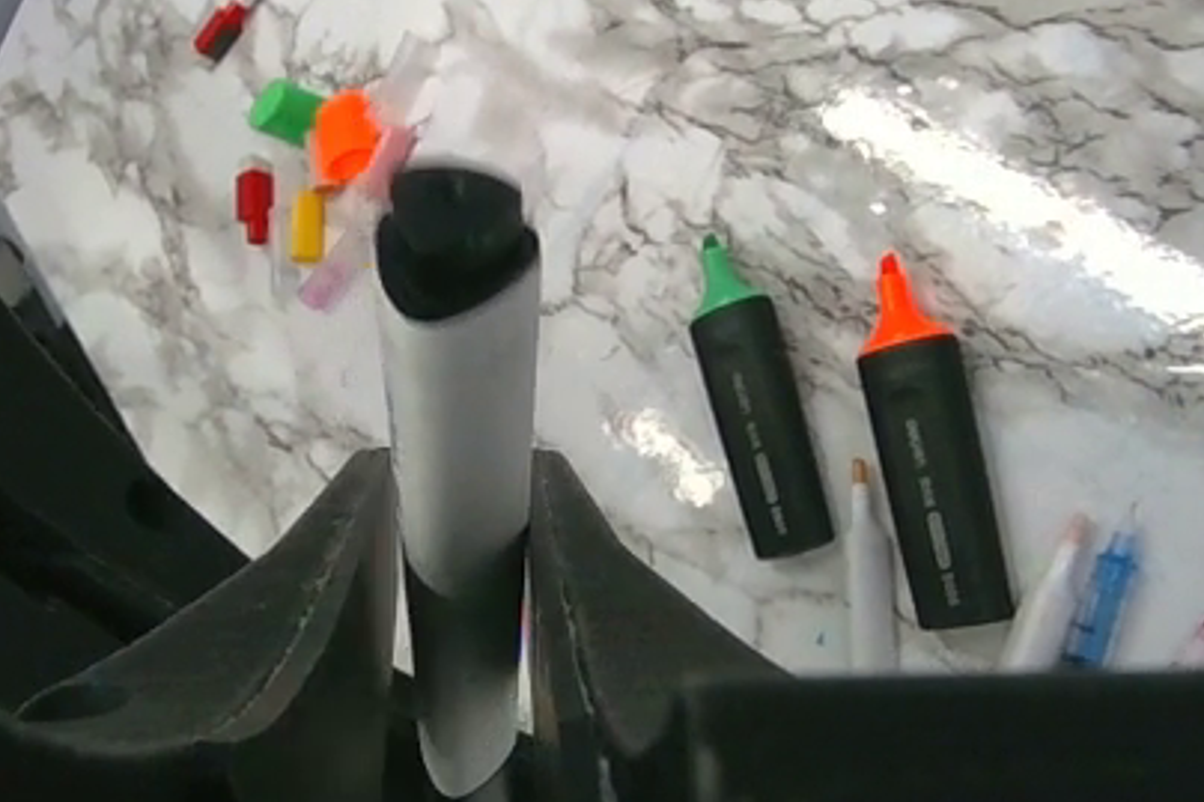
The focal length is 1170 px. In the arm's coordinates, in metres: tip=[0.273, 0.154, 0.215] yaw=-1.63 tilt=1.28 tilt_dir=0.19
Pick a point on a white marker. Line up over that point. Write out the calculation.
White marker: pixel (1041, 627)
Going straight down, the gripper lands at: (981, 583)
Gap right in the picture ≈ 0.013 m
Gap up in the picture ≈ -0.011 m
Picture right, in the arm's axes = (cos(yaw), sin(yaw)) = (cos(-1.63), sin(-1.63)) = (-0.059, -0.998)
Picture up, in the arm's axes = (-sin(yaw), cos(yaw)) = (0.998, -0.059)
Move = gap right × picture right + gap up × picture up = 0.013 × (-0.059, -0.998) + (-0.011) × (0.998, -0.059) = (-0.012, -0.012) m
New position = tip + move = (0.273, 0.154) + (-0.012, -0.012) = (0.261, 0.142) m
Length of the move = √((-0.012)² + (-0.012)²) = 0.017 m
Lined up before the move (within 0.02 m)? 0.017 < 0.02, so yes
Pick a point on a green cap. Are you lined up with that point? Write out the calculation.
Green cap: pixel (284, 108)
Going straight down, the gripper lands at: (981, 583)
Gap right in the picture ≈ -0.258 m
Gap up in the picture ≈ 0.215 m
Picture right, in the arm's axes = (cos(yaw), sin(yaw)) = (cos(-1.63), sin(-1.63)) = (-0.059, -0.998)
Picture up, in the arm's axes = (-sin(yaw), cos(yaw)) = (0.998, -0.059)
Move = gap right × picture right + gap up × picture up = -0.258 × (-0.059, -0.998) + 0.215 × (0.998, -0.059) = (0.230, 0.245) m
New position = tip + move = (0.273, 0.154) + (0.230, 0.245) = (0.503, 0.399) m
Length of the move = √(0.230² + 0.245²) = 0.336 m
Lined up (within 0.02 m)? 0.336 ≥ 0.02, so no
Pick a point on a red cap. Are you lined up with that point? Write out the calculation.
Red cap: pixel (901, 323)
Going straight down, the gripper lands at: (981, 583)
Gap right in the picture ≈ -0.010 m
Gap up in the picture ≈ 0.069 m
Picture right, in the arm's axes = (cos(yaw), sin(yaw)) = (cos(-1.63), sin(-1.63)) = (-0.059, -0.998)
Picture up, in the arm's axes = (-sin(yaw), cos(yaw)) = (0.998, -0.059)
Move = gap right × picture right + gap up × picture up = -0.010 × (-0.059, -0.998) + 0.069 × (0.998, -0.059) = (0.069, 0.006) m
New position = tip + move = (0.273, 0.154) + (0.069, 0.006) = (0.342, 0.160) m
Length of the move = √(0.069² + 0.006²) = 0.069 m
Lined up (within 0.02 m)? 0.069 ≥ 0.02, so no
